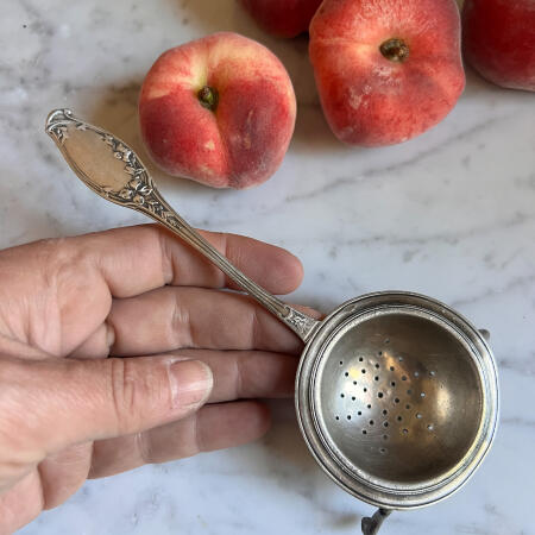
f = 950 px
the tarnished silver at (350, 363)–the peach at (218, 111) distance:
9 centimeters
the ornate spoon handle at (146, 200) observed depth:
29 centimeters
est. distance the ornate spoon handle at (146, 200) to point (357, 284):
8 centimeters
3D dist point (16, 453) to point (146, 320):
7 centimeters
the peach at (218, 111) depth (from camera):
29 centimeters
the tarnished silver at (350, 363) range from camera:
29 centimeters
